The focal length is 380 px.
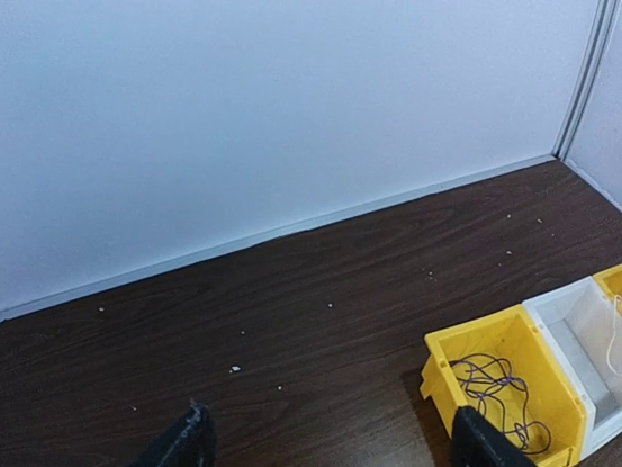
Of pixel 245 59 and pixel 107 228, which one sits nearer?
pixel 245 59

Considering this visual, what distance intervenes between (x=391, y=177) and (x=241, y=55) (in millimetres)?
316

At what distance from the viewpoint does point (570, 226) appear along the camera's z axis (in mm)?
543

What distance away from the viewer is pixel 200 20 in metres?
0.345

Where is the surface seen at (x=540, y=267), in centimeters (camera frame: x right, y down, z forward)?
(33.7, 5.0, 48.6)

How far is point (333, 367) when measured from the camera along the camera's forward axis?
0.399m

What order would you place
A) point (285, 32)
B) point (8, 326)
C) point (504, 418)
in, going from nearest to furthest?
point (504, 418)
point (285, 32)
point (8, 326)

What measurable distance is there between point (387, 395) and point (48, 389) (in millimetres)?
408

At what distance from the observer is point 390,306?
45.4 centimetres

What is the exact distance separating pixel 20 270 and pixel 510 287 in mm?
693

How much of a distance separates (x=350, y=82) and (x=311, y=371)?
13.96 inches

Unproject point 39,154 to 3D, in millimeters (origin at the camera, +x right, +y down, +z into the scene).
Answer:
(-318, -91, 360)

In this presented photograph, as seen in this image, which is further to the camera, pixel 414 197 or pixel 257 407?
pixel 414 197

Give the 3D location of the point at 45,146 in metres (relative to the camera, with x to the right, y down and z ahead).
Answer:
(-0.308, -0.099, 0.358)

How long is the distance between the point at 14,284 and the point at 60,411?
0.219 meters

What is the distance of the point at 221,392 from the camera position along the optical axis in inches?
14.95

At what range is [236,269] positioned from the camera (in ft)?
1.659

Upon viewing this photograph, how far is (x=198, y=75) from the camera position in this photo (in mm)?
384

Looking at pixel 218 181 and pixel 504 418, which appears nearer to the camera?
pixel 504 418

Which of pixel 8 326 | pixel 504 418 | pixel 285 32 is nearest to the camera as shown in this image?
pixel 504 418

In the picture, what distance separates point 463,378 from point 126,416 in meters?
0.376

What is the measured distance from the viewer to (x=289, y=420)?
0.357 metres

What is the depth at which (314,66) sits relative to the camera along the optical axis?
0.428 m
